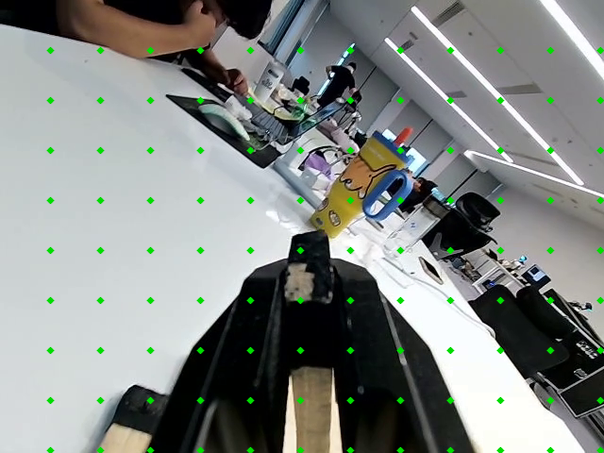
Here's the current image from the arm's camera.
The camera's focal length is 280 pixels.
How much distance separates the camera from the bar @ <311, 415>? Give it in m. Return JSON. {"result_m": 0.084}
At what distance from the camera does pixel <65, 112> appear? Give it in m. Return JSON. {"result_m": 0.307}
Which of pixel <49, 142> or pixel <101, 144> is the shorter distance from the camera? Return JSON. {"result": "pixel <49, 142>"}
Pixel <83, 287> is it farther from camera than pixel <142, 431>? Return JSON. {"result": true}
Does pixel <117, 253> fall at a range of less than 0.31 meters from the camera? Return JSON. {"result": true}
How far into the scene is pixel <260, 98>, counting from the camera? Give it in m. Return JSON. {"result_m": 1.349}
